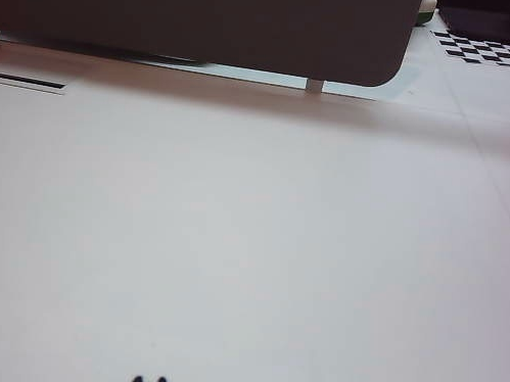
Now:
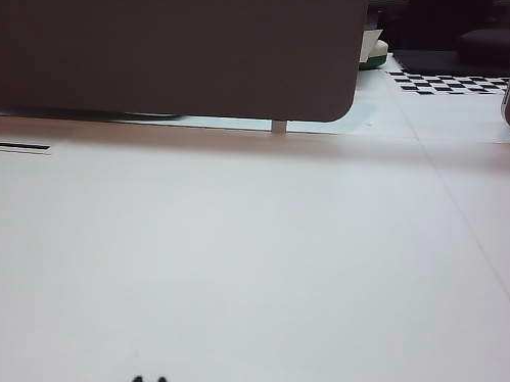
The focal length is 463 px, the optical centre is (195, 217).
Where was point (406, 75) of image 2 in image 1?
[452, 37]
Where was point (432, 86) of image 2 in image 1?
[480, 53]
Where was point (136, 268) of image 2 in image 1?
[154, 240]
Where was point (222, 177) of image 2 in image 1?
[250, 140]
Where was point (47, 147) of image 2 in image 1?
[62, 86]
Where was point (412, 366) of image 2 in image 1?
out of view
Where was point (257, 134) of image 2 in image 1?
[289, 92]
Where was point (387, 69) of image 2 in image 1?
[432, 29]
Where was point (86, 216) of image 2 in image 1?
[101, 172]
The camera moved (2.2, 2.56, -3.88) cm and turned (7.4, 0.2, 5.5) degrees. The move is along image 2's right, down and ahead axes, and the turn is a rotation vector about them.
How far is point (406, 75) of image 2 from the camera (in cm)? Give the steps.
In image 1: (452, 37)
Lens distortion: small
Corrected for the turn = (452, 37) rotated by (-7.4, -0.2, -5.5) degrees = (424, 81)
Disparity in x = 424 - 406 = 18 px
Pixels from centre = 424 - 195 = 229 px
Depth = (focal length * move right - pixels from centre * move ahead) / disparity = (463 * 2.2 - 229 * (-3.88)) / 18 = (1018.6 - (-888.52)) / 18 = 1907.12 / 18 = 106.0 cm
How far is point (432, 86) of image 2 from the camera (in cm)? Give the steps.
In image 1: (480, 53)
Lens distortion: small
Corrected for the turn = (480, 53) rotated by (-7.4, -0.2, -5.5) degrees = (453, 93)
Disparity in x = 453 - 432 = 21 px
Pixels from centre = 453 - 195 = 258 px
Depth = (focal length * move right - pixels from centre * move ahead) / disparity = (463 * 2.2 - 258 * (-3.88)) / 21 = (1018.6 - (-1001.04)) / 21 = 2019.64 / 21 = 96.2 cm
